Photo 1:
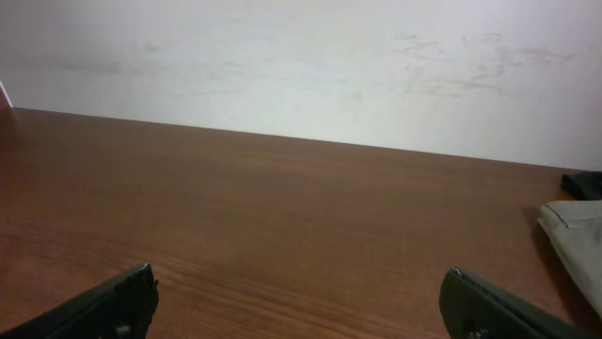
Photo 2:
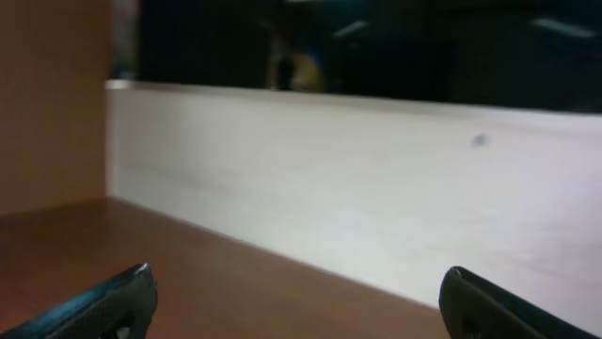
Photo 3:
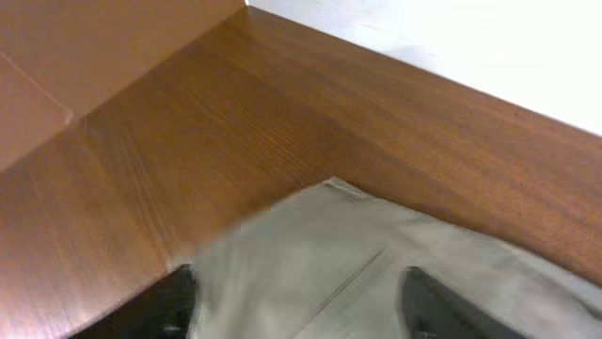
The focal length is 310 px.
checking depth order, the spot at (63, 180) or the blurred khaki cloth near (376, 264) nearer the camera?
blurred khaki cloth near (376, 264)
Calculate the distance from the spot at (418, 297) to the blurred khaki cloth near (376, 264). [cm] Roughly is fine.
23
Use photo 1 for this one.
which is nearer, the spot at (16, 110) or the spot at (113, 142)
spot at (113, 142)
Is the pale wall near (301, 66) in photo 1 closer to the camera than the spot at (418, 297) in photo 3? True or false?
False.
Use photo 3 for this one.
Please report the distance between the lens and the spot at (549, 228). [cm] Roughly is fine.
29
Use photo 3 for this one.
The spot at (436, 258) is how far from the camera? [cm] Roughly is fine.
29
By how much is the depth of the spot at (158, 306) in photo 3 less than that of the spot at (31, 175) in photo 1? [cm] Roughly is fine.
45
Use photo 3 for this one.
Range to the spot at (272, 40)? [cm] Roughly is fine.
57
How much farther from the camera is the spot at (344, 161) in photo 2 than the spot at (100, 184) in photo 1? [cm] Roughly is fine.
16
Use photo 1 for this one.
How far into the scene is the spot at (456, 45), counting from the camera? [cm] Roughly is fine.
50
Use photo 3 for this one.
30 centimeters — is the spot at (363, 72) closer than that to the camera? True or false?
False.
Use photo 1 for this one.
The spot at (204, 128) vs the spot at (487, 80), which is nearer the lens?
spot at (487, 80)
